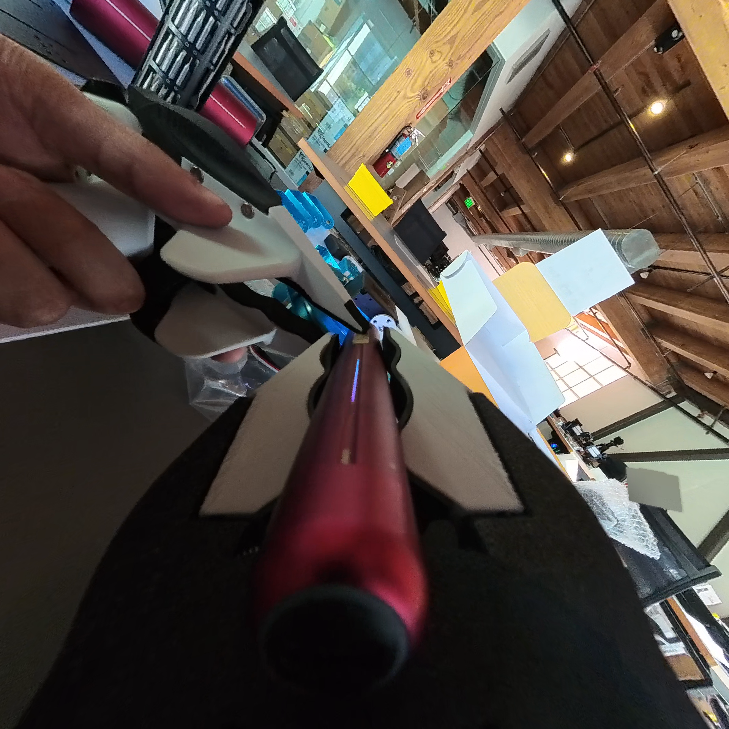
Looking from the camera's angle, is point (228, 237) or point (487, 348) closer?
point (228, 237)

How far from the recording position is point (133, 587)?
0.052 m

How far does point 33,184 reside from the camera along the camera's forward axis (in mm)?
92

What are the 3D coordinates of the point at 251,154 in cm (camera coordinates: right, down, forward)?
(-19.9, -37.1, 54.1)

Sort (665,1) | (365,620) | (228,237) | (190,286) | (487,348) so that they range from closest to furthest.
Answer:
(365,620)
(228,237)
(190,286)
(487,348)
(665,1)

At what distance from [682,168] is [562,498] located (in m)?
4.797

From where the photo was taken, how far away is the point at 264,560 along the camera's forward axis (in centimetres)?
4.5

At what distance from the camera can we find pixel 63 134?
3.67 inches

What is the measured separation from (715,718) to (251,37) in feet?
25.803

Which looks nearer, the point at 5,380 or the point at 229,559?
the point at 229,559

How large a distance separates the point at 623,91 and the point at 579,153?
153.7 cm

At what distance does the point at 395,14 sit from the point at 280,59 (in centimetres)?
217.0

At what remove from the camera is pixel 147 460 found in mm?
142

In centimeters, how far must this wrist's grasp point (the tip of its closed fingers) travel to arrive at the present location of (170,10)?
36.5

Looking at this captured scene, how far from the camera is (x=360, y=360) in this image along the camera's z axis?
101 millimetres

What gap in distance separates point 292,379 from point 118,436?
0.100 metres

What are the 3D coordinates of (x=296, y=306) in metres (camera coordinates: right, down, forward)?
(-0.043, -0.037, 0.192)

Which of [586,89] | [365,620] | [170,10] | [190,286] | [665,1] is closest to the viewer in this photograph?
[365,620]

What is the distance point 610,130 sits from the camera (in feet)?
13.437

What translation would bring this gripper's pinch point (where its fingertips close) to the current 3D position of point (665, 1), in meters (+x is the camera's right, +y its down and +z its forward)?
(2.298, -2.752, 2.180)

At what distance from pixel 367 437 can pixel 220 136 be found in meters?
0.138

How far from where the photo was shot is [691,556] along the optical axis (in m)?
1.500

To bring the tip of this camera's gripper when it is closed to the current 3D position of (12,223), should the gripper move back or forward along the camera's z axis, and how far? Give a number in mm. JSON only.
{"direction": "back", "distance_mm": 63}

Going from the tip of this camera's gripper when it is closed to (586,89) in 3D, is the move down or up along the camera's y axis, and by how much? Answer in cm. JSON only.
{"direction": "up", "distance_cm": 318.9}

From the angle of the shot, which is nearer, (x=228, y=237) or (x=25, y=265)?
(x=25, y=265)

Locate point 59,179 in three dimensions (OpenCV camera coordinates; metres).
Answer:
(-0.104, -0.063, 0.104)

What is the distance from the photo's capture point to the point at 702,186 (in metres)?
3.430
